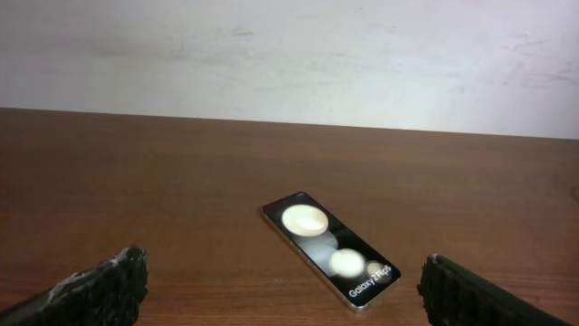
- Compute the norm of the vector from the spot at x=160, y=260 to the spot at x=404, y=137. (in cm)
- Approximately 51.1 centimeters.
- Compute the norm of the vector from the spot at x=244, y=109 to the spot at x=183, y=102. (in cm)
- Approximately 12.2 centimeters.
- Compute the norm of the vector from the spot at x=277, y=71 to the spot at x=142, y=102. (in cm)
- Approximately 27.7 centimeters.
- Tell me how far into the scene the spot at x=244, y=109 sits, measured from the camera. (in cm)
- Approximately 60.7 centimeters.
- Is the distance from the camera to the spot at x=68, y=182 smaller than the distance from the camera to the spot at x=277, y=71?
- Yes.
